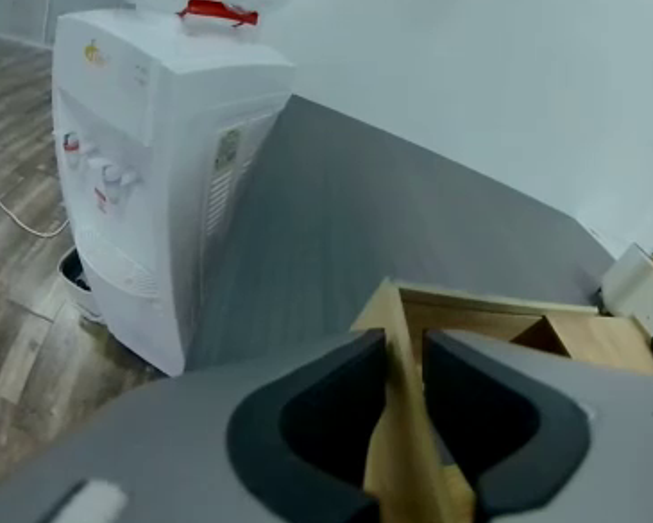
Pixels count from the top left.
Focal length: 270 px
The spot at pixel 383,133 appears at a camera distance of 57.0 cm.
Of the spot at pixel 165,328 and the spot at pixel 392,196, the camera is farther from the spot at pixel 165,328.
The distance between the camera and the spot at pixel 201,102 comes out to 27.3 cm.
